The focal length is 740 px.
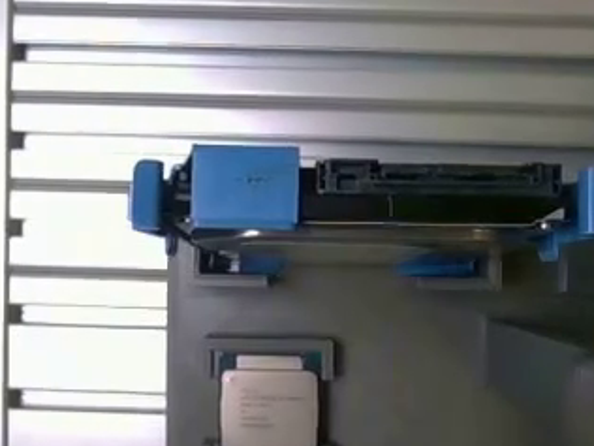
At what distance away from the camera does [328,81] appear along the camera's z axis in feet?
1.13

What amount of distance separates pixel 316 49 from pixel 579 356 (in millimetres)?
193

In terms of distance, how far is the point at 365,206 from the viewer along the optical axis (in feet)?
0.61

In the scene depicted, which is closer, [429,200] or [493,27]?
[429,200]

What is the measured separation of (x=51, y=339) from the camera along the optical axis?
0.34 m

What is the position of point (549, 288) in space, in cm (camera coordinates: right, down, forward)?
(11.2, 3.0, 32.9)

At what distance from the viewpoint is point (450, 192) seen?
7.31 inches

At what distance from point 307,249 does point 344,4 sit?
113 mm

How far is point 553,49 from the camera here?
34.4 centimetres

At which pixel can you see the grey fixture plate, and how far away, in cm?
(440,403), 32.7 cm

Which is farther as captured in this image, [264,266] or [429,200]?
[264,266]

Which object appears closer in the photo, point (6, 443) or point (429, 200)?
point (429, 200)

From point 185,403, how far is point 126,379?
31 millimetres

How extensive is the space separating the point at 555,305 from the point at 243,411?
0.15m

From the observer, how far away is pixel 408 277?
331 mm

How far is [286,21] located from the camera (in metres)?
0.35

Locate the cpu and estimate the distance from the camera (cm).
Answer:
(271, 411), 31.4 cm

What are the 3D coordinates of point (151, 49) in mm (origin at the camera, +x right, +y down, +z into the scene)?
(-67, -78, 347)

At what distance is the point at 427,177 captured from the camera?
18.5 centimetres
